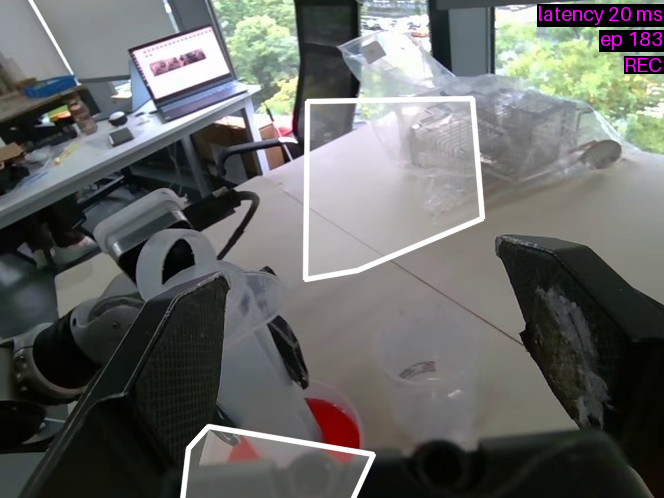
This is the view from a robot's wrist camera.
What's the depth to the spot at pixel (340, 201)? About 66.0 cm.
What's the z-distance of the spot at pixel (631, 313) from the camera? About 6.0 cm.
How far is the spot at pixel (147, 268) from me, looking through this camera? About 20.0 cm.
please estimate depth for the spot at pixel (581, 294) About 6.7 cm.
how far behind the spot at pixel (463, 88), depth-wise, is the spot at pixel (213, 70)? About 107.8 cm.
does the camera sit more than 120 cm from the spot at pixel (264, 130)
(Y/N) Y.
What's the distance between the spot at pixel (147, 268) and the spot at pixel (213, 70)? About 173.9 cm.
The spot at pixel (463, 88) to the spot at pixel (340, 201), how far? About 26.0 cm.
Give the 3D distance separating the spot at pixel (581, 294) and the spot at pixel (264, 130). About 186.6 cm.
